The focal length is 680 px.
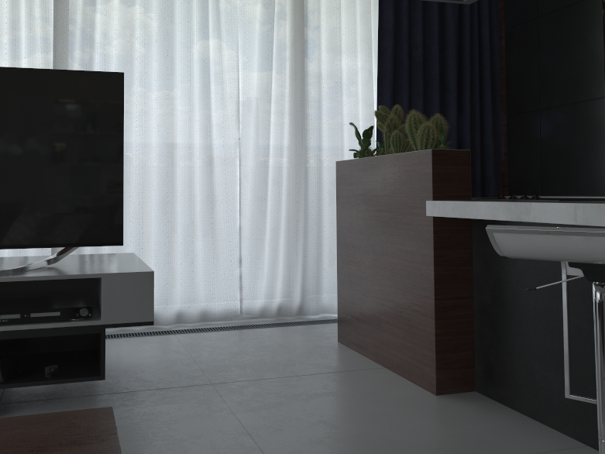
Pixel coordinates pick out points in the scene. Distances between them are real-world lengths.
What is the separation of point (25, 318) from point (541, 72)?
135 inches

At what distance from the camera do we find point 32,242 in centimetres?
265

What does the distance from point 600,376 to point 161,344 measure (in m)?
2.42

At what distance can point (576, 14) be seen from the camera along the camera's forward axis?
4029mm

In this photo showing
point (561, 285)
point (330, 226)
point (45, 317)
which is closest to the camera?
point (561, 285)

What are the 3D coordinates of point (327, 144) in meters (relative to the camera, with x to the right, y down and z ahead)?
(0.16, -0.54, 4.48)

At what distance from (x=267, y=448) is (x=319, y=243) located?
232 centimetres

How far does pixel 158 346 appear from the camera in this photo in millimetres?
3634

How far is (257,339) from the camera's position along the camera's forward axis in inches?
149

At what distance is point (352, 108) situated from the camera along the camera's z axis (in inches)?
177

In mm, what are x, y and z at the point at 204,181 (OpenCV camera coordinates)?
(-604, -279, 4185)

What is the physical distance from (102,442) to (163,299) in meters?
2.87

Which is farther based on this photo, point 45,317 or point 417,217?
point 417,217

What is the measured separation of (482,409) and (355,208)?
3.96ft

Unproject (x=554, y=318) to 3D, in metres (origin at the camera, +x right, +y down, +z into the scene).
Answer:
(0.84, 0.30, 2.34)

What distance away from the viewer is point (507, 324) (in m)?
2.59

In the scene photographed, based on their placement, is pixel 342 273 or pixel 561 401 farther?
pixel 342 273

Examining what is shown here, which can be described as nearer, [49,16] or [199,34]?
[49,16]

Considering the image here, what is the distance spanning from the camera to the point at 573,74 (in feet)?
13.4

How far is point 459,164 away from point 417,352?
0.79 meters

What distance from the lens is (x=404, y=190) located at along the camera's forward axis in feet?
9.65

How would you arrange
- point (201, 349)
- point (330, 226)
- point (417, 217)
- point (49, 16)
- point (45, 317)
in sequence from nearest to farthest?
1. point (45, 317)
2. point (417, 217)
3. point (201, 349)
4. point (49, 16)
5. point (330, 226)

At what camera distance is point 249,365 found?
324 cm
